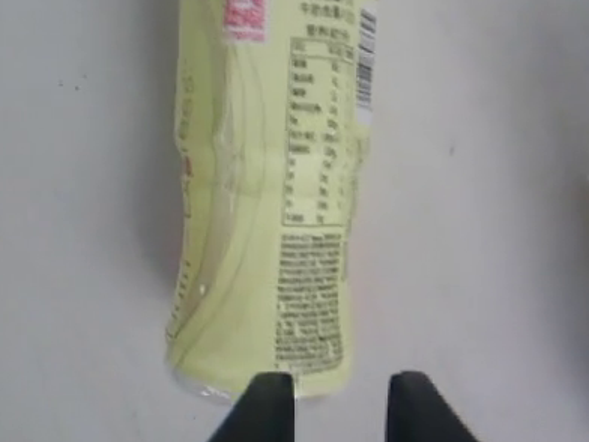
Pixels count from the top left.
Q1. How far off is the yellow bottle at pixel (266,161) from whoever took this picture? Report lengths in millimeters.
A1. 217 millimeters.

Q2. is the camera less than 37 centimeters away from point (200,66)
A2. Yep.

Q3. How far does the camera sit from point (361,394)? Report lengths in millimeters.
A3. 287 millimeters.

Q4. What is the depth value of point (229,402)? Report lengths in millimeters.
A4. 228 millimeters.

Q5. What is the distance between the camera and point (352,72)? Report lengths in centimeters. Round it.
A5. 22 centimeters.

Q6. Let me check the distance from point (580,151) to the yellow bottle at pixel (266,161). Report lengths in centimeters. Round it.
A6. 13 centimeters.

